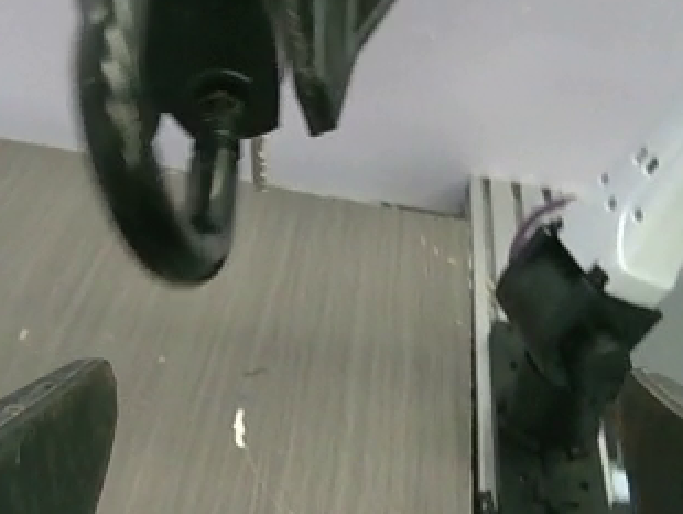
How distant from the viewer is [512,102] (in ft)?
2.561

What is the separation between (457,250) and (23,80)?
42.4 cm

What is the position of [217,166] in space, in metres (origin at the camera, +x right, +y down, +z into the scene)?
(-0.021, -0.015, 0.146)

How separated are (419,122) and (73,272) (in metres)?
0.338

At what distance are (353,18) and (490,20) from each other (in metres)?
0.590

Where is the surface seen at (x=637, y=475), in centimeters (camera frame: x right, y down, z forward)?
(4.8, 3.5, 13.6)

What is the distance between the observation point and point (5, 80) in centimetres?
80.5

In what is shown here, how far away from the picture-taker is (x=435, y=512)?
52.0 centimetres

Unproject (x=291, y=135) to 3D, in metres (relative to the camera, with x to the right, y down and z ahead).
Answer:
(-0.046, -0.113, 0.820)

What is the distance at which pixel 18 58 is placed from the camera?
79.1cm

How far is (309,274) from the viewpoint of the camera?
2.250ft

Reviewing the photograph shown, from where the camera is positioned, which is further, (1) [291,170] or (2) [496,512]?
(1) [291,170]

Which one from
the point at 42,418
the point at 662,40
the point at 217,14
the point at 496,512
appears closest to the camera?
the point at 42,418

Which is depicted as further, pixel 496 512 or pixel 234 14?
pixel 496 512

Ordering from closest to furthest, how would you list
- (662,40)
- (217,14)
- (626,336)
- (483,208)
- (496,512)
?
(217,14) → (626,336) → (496,512) → (662,40) → (483,208)

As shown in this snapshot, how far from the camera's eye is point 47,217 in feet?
2.300

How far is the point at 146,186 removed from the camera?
110 millimetres

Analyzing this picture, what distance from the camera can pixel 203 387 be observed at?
22.72 inches

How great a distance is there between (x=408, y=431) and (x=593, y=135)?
0.369 meters

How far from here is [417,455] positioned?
0.555 metres

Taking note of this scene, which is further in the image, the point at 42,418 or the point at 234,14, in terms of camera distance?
the point at 234,14

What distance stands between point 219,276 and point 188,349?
0.084 m

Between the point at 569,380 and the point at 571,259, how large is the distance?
0.231 ft
